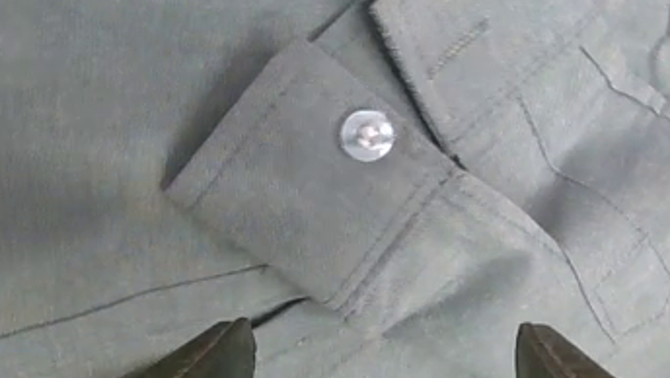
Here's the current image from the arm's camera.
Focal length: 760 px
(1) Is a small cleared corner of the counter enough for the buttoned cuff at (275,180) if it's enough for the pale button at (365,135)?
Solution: No.
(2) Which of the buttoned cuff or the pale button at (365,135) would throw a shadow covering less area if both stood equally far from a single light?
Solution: The pale button.
